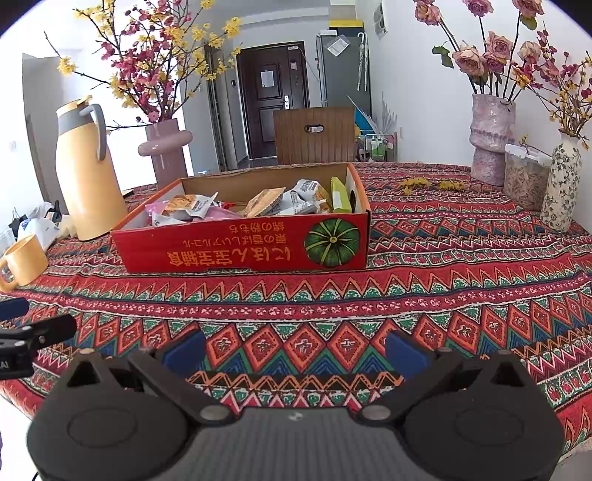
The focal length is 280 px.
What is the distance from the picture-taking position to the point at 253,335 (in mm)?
234

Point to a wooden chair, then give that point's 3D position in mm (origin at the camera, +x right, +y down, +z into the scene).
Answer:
(315,134), at (87, -628, 1201)

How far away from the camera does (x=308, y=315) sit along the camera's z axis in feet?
0.817

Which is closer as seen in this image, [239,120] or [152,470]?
[152,470]

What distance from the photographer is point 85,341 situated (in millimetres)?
228

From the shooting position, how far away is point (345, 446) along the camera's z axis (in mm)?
45

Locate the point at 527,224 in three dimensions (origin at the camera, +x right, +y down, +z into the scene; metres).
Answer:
(0.422, -0.079, 0.366)

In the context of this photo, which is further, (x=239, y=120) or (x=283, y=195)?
(x=239, y=120)

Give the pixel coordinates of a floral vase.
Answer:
[560,181]

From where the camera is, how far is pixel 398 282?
275 mm

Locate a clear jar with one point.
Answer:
(523, 177)

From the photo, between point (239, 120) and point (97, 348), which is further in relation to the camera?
point (239, 120)

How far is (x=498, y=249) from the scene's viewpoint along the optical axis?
0.309m

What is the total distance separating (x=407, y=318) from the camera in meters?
0.230

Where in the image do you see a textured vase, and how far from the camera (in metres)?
(490, 138), 0.498 metres

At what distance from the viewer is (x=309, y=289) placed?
0.921 feet

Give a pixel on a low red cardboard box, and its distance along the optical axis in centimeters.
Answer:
[236,252], 30.1 centimeters

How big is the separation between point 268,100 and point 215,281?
15.972ft

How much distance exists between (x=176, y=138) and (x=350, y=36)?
2.881 meters

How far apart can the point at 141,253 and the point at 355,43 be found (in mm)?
3201

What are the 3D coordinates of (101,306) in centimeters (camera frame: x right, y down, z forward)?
(-24.4, 4.9, 27.9)

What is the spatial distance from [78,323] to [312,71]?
4.820 metres
